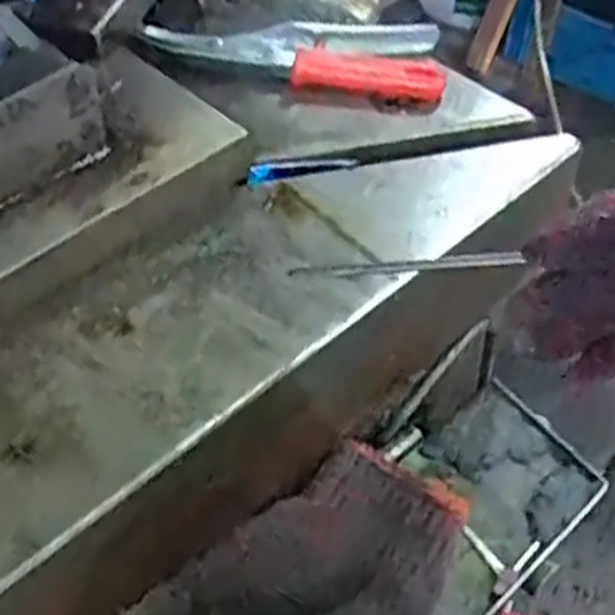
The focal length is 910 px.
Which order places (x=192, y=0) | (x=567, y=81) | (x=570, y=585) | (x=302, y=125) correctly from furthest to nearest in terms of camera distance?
(x=567, y=81)
(x=570, y=585)
(x=192, y=0)
(x=302, y=125)

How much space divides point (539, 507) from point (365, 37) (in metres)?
0.305

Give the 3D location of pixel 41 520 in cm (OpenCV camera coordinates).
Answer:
(-10.9, 8.7, 36.6)

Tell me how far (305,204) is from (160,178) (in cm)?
7.9

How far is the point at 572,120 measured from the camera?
194.4cm

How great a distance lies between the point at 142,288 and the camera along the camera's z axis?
45.2cm

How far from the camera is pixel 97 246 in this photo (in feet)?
1.508

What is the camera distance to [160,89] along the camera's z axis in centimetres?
50.7

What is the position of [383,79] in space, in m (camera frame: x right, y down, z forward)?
(0.045, -0.135, 0.552)

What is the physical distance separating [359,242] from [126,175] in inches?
4.91

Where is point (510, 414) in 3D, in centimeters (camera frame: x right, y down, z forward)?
(12.8, 6.7, 57.4)

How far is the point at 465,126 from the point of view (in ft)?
1.833

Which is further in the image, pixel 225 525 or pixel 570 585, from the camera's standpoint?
pixel 570 585

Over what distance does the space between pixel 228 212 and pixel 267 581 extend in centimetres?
19.6

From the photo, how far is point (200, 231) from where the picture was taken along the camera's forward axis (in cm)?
48.2

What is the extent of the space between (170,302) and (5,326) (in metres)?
0.078

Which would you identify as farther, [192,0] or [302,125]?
[192,0]

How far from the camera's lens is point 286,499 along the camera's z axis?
0.493 meters

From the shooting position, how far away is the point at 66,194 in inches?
17.88

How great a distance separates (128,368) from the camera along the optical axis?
0.419 m

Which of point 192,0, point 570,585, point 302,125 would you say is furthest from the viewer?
point 570,585

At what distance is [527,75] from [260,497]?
1808 mm
